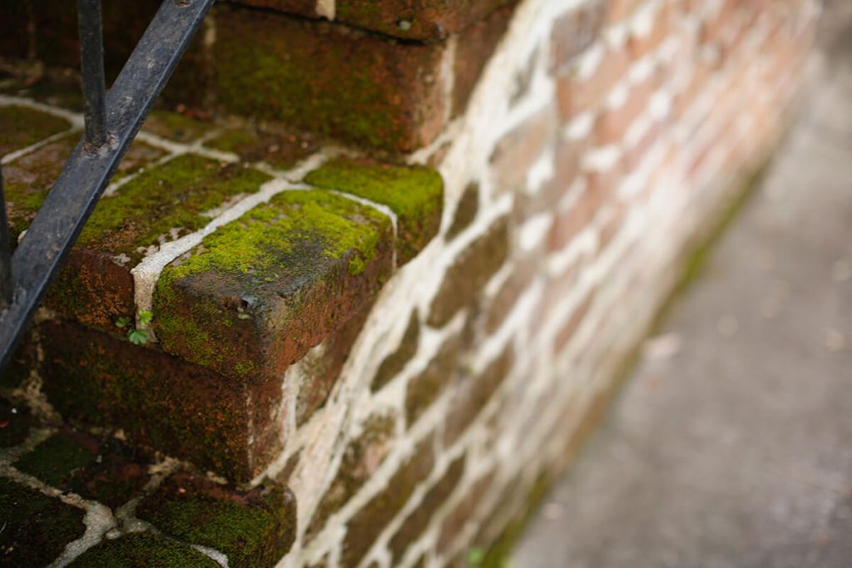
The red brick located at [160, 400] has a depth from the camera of 38.3 inches.
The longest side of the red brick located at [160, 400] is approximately 7.5 inches.
